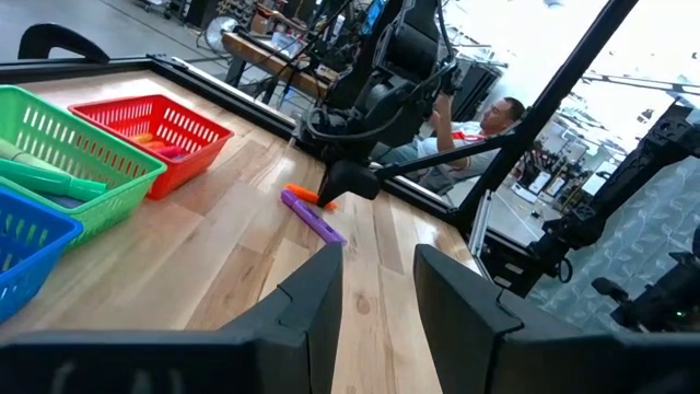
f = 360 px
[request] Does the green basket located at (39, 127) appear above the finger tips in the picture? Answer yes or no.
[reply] yes
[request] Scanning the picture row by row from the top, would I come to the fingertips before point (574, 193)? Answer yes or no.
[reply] no
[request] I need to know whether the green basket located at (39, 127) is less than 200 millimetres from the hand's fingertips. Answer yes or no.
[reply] no
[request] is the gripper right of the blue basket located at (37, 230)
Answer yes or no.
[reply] yes
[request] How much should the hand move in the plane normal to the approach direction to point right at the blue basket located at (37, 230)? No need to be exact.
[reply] 21 centimetres to the left; 4 centimetres down
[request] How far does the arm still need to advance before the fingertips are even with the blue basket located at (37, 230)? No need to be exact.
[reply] approximately 10 centimetres
